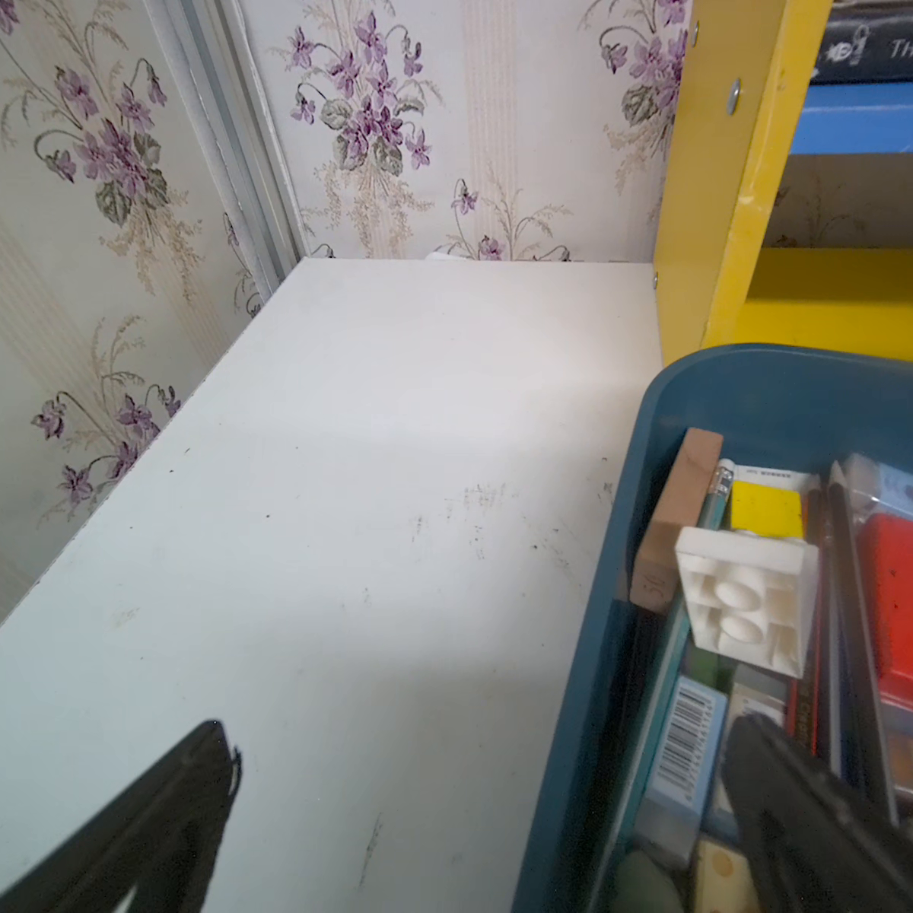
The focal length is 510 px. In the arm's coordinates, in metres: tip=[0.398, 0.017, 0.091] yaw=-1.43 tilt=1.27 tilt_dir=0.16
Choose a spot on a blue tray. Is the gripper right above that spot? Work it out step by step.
Blue tray: pixel (790, 371)
Where the gripper would land: (499, 848)
Error right in the picture ≈ 0.121 m
Error up in the picture ≈ 0.133 m
Picture right, in the arm's axes = (cos(yaw), sin(yaw)) = (cos(-1.43), sin(-1.43)) = (0.140, -0.990)
Picture up, in the arm's axes = (-sin(yaw), cos(yaw)) = (0.990, 0.140)
Move = error right × picture right + error up × picture up = 0.121 × (0.140, -0.990) + 0.133 × (0.990, 0.140) = (0.149, -0.101) m
Goal = tip + move = (0.398, 0.017) + (0.149, -0.101) = (0.547, -0.084) m
Distance to move = √(0.149² + (-0.101)²) = 0.180 m
Lined up (within 0.02 m)? 0.180 ≥ 0.02, so no
